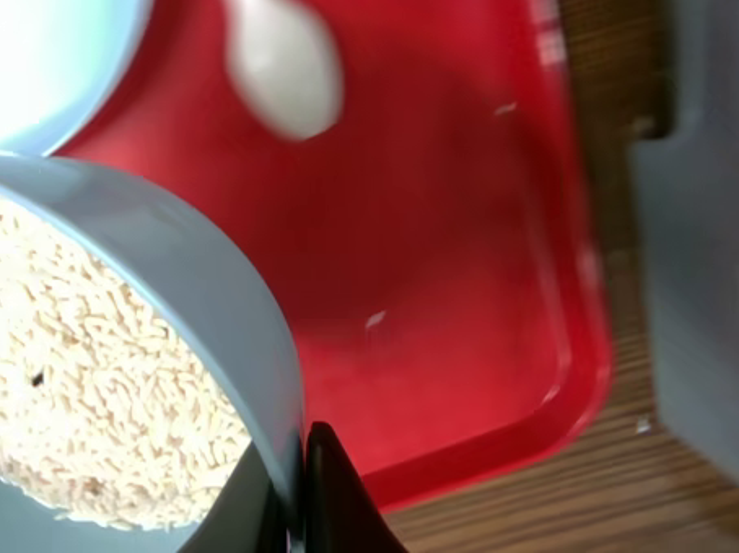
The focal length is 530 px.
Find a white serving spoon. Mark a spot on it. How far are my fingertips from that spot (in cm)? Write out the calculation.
Where the fingertips would meet: at (296, 448), depth ≈ 9.5 cm
White serving spoon: at (284, 59), depth ≈ 19.6 cm
Ahead = object depth − fingertip depth = 19.6 − 9.5 = 10.1 cm
Right of the fingertips ≈ -0.6 cm
Down from the fingertips ≈ -10.9 cm
Distance = √(ahead² + right² + down²) = √(10.1² + (-0.6)² + (-10.9)²) = 14.9 cm
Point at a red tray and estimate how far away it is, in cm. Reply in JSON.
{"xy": [406, 220], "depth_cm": 22.6}
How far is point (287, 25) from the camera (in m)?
0.192
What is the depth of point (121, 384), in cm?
11.2
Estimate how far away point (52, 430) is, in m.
0.117
